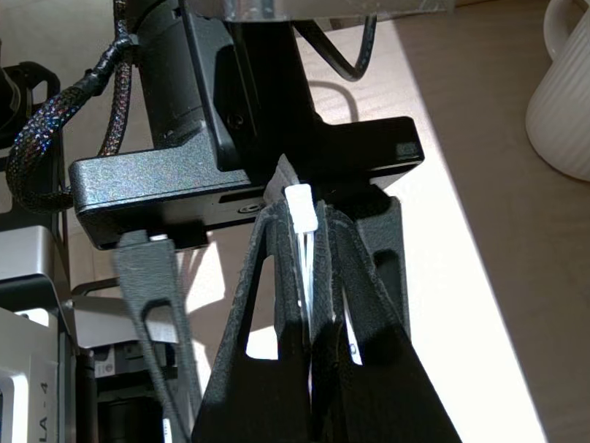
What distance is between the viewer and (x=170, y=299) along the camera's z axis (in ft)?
0.507

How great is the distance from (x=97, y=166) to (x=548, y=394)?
0.283 metres

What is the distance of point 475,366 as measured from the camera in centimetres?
29.6

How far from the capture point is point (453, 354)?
30.0 cm

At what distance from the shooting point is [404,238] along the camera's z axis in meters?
0.335

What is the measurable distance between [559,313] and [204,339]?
0.756 ft

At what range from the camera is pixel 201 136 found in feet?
0.506

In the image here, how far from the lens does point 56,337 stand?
426 millimetres

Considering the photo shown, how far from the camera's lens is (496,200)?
34.2cm

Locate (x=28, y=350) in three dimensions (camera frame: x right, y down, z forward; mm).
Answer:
(-223, 108, 374)

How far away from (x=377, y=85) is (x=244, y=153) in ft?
0.875

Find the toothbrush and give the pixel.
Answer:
(301, 207)

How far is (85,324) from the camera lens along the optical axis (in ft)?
2.756

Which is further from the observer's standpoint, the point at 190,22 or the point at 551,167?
the point at 551,167

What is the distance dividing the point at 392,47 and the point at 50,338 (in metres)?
0.397

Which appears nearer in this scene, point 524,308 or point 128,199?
point 128,199

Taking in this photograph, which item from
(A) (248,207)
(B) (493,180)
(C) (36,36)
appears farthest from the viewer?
(C) (36,36)

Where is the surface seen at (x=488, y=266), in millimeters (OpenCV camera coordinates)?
(129, 30, 323)
